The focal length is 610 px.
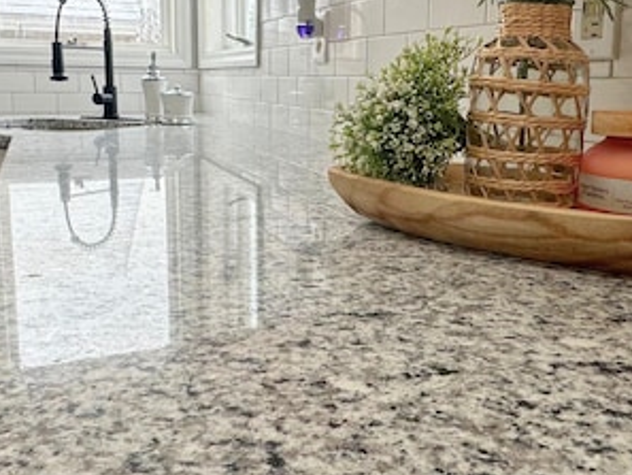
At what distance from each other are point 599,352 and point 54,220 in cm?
61

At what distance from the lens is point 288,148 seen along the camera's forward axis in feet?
4.88

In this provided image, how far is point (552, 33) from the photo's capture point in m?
0.59

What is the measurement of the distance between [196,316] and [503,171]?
1.19 feet

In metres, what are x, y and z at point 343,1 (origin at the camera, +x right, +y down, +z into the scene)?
(0.07, -0.57, 1.41)

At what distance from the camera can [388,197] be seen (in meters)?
0.67

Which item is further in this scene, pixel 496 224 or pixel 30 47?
pixel 30 47

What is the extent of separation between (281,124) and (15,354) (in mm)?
1509

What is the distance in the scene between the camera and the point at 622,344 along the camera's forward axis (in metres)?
0.40

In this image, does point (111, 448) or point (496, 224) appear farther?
point (496, 224)

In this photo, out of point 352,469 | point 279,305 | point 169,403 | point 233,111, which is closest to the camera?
point 352,469

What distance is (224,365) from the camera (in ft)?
1.23

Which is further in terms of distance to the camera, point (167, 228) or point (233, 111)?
point (233, 111)

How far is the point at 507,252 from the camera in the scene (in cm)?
60

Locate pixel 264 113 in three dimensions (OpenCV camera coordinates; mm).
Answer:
(-164, -411, 1993)

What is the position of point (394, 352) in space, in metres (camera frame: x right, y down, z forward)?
(0.05, 0.07, 0.39)

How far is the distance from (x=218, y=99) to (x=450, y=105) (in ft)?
6.51

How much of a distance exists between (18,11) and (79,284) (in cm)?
241

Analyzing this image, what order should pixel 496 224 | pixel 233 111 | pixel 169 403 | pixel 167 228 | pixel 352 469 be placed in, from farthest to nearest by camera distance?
pixel 233 111
pixel 167 228
pixel 496 224
pixel 169 403
pixel 352 469

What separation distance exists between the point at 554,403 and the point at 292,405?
0.14m

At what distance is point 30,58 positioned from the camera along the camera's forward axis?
2.50 m

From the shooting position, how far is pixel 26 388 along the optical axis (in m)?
0.35

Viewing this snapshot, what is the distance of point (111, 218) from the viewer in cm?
75
